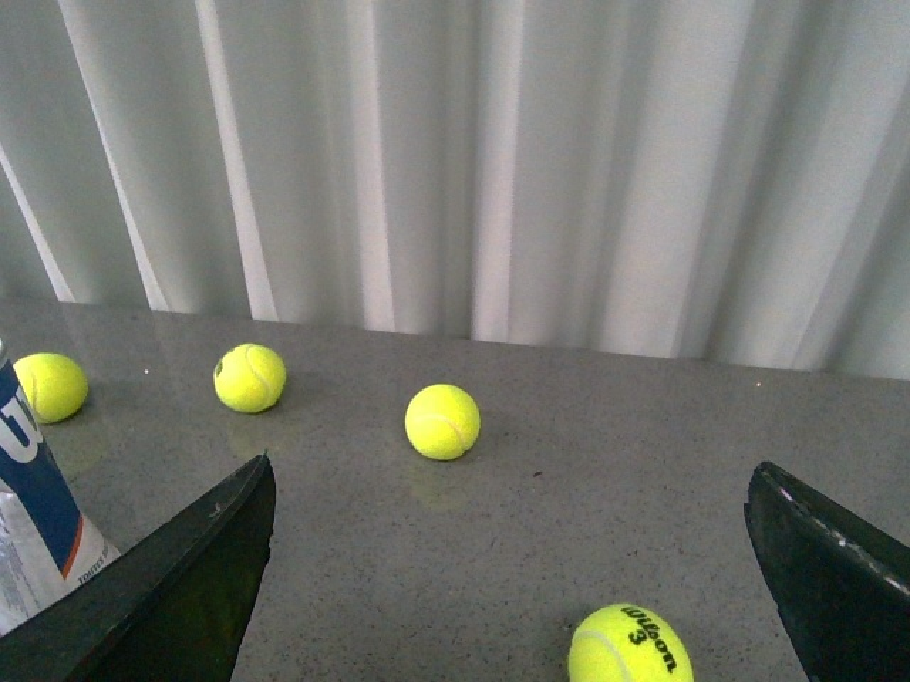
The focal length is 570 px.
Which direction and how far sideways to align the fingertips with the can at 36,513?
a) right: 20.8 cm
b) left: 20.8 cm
b

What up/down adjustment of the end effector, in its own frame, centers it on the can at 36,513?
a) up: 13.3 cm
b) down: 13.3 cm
b

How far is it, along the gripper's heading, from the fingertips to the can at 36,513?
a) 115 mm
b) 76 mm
a

